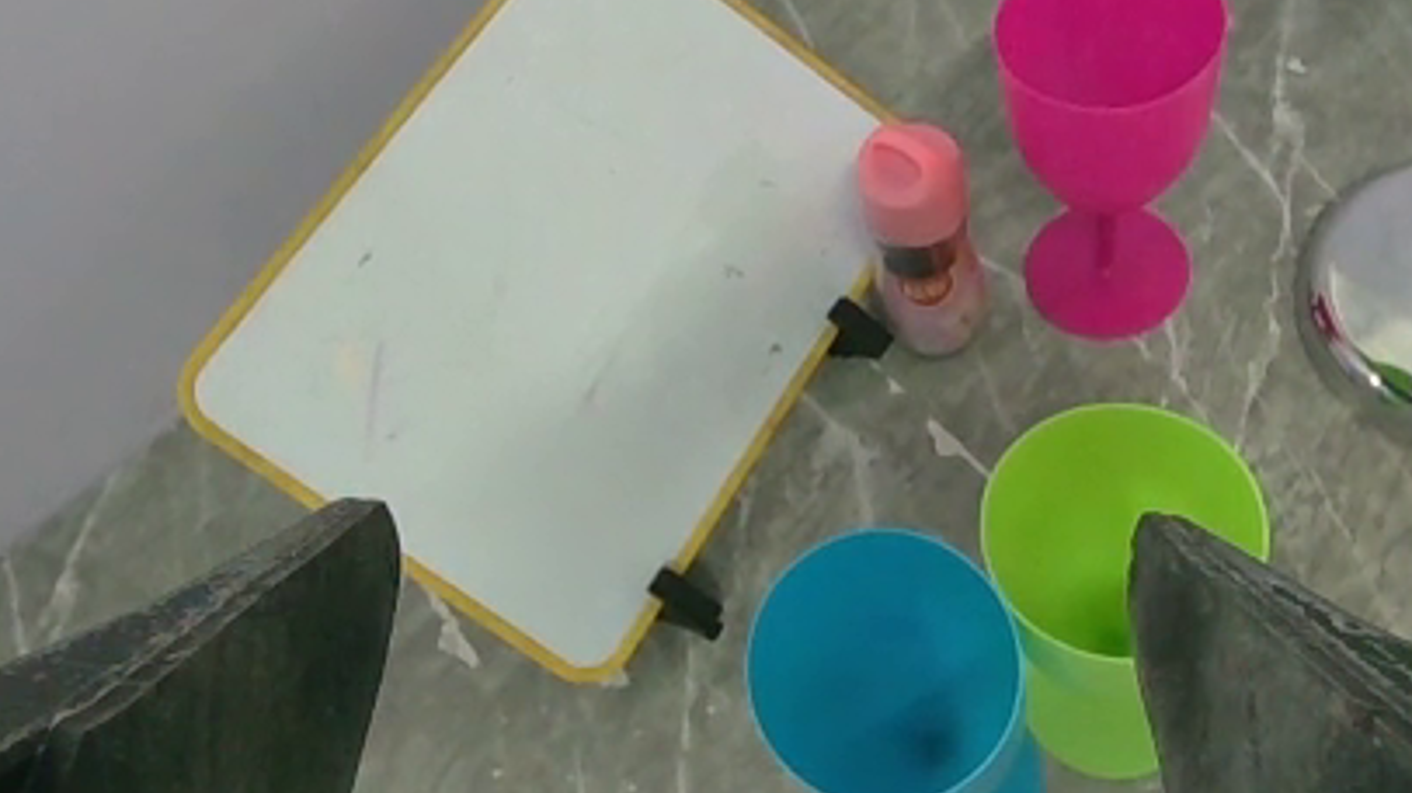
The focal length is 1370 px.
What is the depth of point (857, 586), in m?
0.438
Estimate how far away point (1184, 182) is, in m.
0.648
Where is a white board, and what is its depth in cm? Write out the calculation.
Pixel: (540, 328)
Endpoints: (374, 146), (777, 420)
Span in the image = √((777 - 374)² + (420 - 146)²) = 487 px
Actual span ≈ 20.8 cm
Depth = focal length × actual span / span in the image = 1370 × 20.8 / 487 = 58.5 cm
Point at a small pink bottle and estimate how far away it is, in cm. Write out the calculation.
Pixel: (909, 161)
Endpoints: (876, 247), (965, 231)
Span in the image = √((965 - 876)² + (247 - 231)²) = 90 px
Actual span ≈ 3.6 cm
Depth = focal length × actual span / span in the image = 1370 × 3.6 / 90 = 54.8 cm
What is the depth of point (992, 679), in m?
0.457
